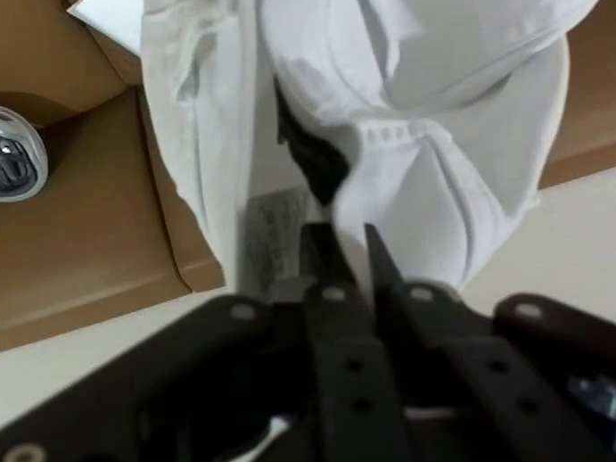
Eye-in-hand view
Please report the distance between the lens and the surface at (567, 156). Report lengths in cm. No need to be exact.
Approx. 121 cm.

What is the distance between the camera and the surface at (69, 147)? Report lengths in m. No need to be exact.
Approx. 1.28 m.

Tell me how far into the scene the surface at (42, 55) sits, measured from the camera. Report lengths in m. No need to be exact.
Approx. 1.13 m.

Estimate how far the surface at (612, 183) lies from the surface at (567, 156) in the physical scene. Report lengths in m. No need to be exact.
Approx. 0.11 m.

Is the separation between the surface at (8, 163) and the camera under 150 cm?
Yep.

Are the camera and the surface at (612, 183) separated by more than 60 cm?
Yep.

